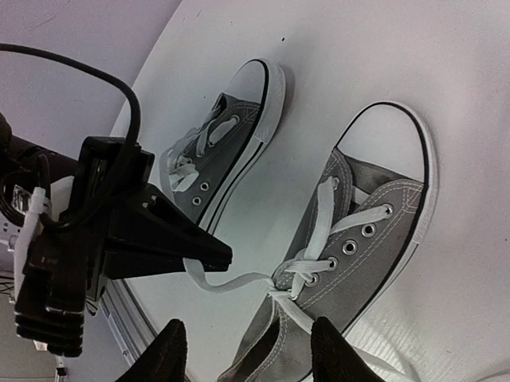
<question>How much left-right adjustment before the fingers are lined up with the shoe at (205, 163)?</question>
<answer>4.6 cm left</answer>
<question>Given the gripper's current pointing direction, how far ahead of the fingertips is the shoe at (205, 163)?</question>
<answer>20.0 cm</answer>
